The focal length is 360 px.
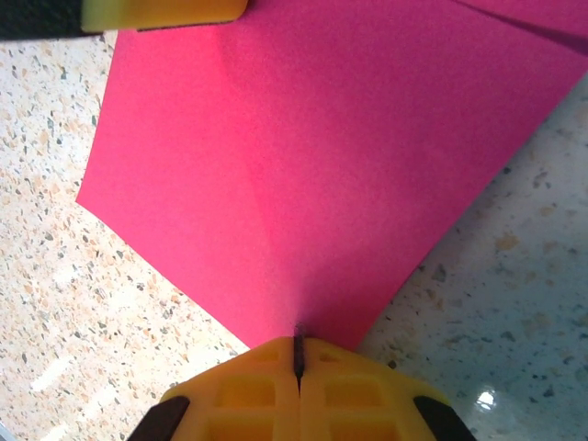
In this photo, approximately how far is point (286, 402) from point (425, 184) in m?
0.05

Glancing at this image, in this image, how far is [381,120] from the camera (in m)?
0.07

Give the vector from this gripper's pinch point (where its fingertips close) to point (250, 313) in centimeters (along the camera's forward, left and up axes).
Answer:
(0.6, 1.4, 1.0)

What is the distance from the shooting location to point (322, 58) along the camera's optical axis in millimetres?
73

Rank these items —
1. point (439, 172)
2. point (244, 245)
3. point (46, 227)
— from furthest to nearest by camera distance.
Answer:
point (46, 227) → point (244, 245) → point (439, 172)

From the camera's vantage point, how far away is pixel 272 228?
89 mm

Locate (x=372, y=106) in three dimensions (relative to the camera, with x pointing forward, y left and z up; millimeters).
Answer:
(71, -15, 24)

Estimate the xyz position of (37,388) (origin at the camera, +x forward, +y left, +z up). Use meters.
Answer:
(0.164, 0.119, -0.076)

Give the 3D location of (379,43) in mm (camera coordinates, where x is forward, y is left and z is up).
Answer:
(68, -16, 34)

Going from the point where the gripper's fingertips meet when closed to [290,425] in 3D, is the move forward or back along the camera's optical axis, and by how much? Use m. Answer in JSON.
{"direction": "back", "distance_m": 0.037}

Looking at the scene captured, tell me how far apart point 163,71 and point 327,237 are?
59 millimetres

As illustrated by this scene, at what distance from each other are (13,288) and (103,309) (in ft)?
0.18

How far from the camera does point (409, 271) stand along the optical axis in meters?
0.08

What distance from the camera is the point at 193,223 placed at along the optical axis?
9.9 centimetres

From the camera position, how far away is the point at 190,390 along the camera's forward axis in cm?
6.5

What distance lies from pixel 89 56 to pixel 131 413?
12.5 cm

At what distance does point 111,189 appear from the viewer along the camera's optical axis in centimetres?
11.0

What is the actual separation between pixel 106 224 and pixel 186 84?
2.17 inches

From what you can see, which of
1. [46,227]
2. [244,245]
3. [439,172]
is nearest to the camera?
[439,172]

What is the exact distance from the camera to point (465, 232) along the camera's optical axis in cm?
7.0

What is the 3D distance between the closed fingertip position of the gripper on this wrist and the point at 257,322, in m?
0.01

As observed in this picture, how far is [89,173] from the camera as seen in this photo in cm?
11.2

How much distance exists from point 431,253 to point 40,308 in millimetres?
153

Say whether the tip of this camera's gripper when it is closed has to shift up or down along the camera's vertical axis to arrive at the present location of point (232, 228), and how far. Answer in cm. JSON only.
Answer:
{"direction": "up", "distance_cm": 3.4}

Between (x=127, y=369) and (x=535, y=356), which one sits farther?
(x=127, y=369)

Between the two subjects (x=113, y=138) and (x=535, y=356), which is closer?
(x=535, y=356)
